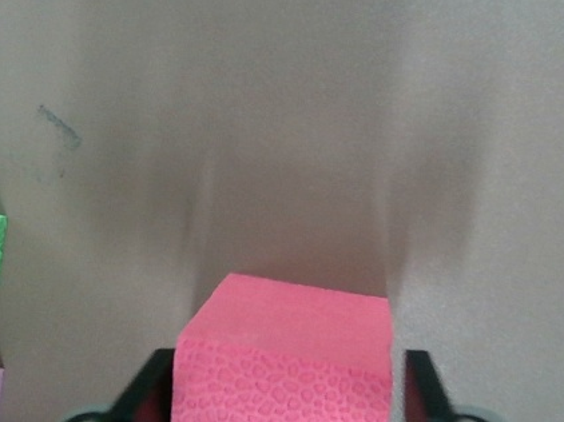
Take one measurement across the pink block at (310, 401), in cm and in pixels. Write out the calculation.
Physical span ≈ 5.3 cm
Edge pixels: (175, 390), (388, 408)
Span in pixels = √((388 − 175)² + (408 − 390)²) = 214 px
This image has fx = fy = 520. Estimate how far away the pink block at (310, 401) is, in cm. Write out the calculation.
Distance from the camera = focal length × physical span ÷ span in pixels = 520 × 5.3 ÷ 214 = 12.9 cm
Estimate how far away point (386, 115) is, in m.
0.181
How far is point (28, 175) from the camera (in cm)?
19.1
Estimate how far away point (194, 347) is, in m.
0.129
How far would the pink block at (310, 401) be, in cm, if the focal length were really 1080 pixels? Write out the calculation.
Distance from the camera = focal length × physical span ÷ span in pixels = 1080 × 5.3 ÷ 214 = 26.7 cm
